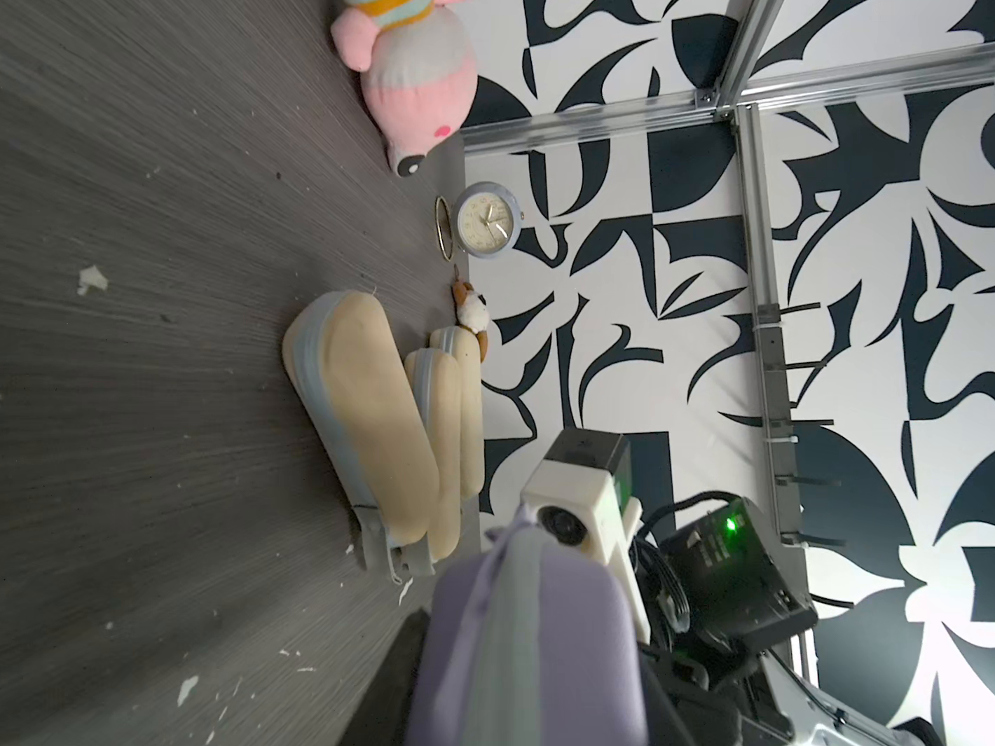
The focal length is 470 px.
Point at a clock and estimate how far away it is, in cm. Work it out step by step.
Position in the image: (488, 217)
Endpoints: (455, 233), (516, 203)
Span in the image = √((516 - 455)² + (233 - 203)²) = 68 px
Real span ≈ 8.5 cm
Distance = focal length × real span / span in the image = 470 × 8.5 / 68 = 58.8 cm
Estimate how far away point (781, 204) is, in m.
0.72
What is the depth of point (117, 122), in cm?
18.0
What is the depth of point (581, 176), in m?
0.79
